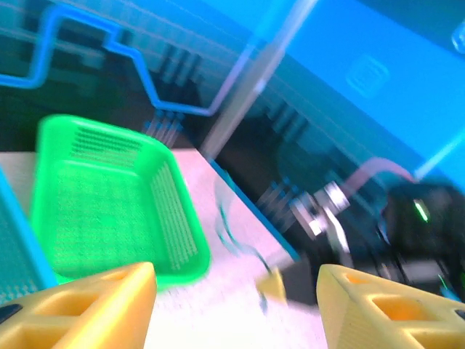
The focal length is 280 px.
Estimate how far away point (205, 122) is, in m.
0.882
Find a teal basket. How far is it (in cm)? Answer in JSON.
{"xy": [26, 273], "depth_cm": 31.5}
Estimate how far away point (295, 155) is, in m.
0.816
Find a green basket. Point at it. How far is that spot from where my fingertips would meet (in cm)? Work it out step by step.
Where the fingertips would meet: pixel (236, 278), depth ≈ 9.3 cm
Green basket: pixel (113, 207), depth ≈ 56.5 cm
Forward = object depth - fingertip depth = 56.5 - 9.3 = 47.2 cm
Right of the fingertips ≈ -23.9 cm
Down from the fingertips ≈ 3.3 cm
Distance = √(forward² + right² + down²) = √(47.2² + (-23.9)² + 3.3²) = 53.0 cm
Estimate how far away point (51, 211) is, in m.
0.479
